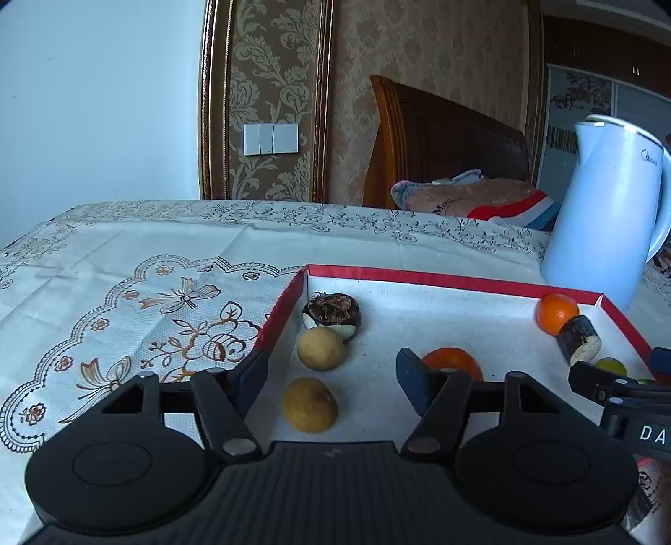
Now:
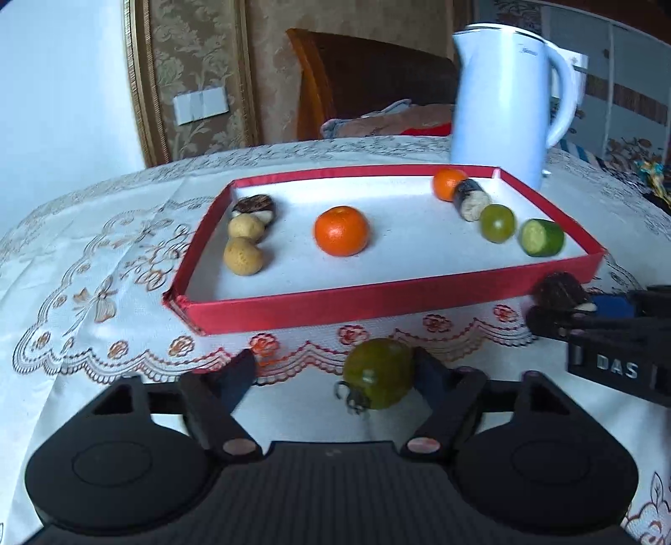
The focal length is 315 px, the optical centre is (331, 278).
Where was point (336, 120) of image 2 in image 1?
[407, 183]
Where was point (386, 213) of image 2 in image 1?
[486, 346]
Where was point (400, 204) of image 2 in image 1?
[501, 333]
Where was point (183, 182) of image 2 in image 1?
[240, 232]
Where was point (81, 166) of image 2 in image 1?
[132, 175]
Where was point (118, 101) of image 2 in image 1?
[183, 114]
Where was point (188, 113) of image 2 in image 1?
[256, 145]
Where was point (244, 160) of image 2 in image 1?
[314, 220]
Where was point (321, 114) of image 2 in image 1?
[393, 172]
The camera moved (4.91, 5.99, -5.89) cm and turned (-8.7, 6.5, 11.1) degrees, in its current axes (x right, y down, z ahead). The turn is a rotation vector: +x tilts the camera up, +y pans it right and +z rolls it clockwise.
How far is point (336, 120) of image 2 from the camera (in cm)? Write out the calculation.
Match in image 1: (407, 183)
Lens distortion: too large to triangulate
Depth ~ 110.5 cm
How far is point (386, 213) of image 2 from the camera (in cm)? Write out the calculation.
Match in image 1: (486, 346)
Lens distortion: too large to triangulate
Depth ~ 30.0 cm
